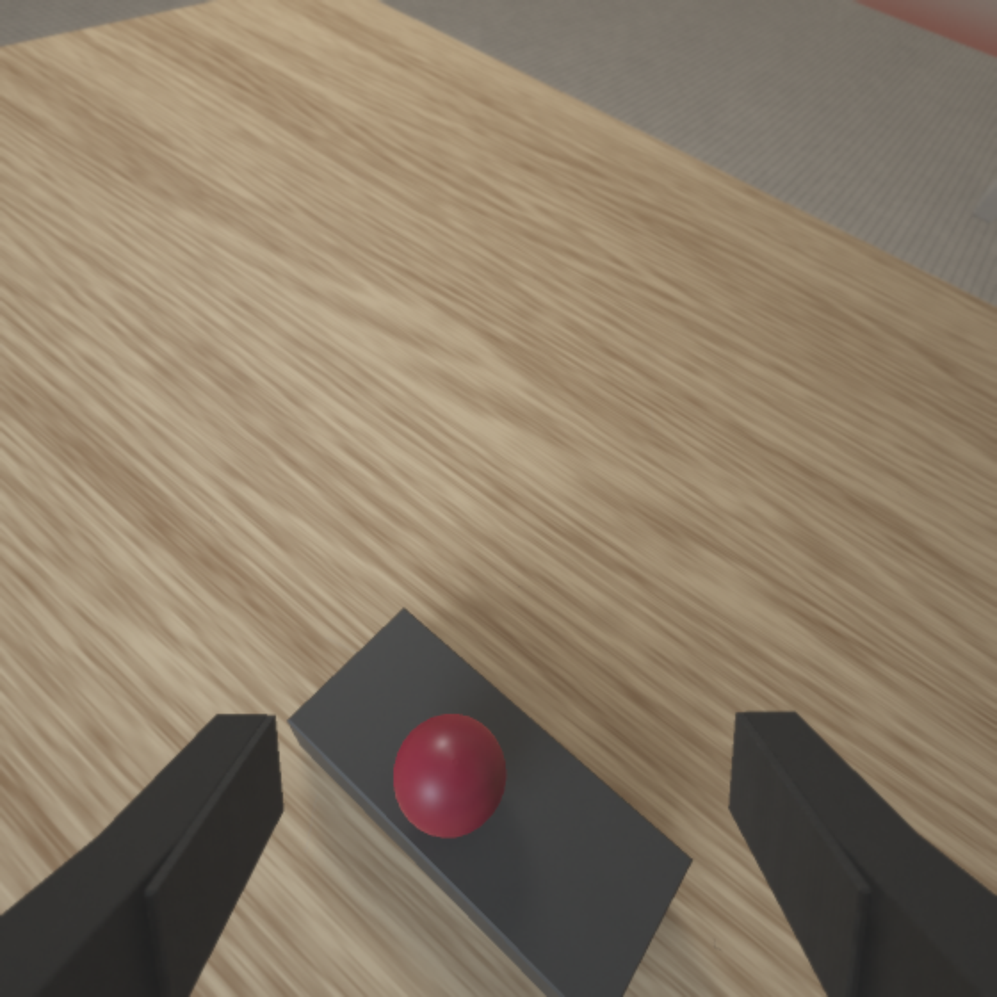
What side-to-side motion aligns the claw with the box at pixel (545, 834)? 1 centimeter right
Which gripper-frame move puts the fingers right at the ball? 1 centimeter left, 3 centimeters down and 3 centimeters forward
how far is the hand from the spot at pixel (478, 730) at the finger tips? approx. 5 centimeters
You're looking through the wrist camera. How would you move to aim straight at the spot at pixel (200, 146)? 19 centimeters left and 21 centimeters up
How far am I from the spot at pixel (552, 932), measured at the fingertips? approx. 8 centimeters
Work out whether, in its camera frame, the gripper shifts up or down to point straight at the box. down
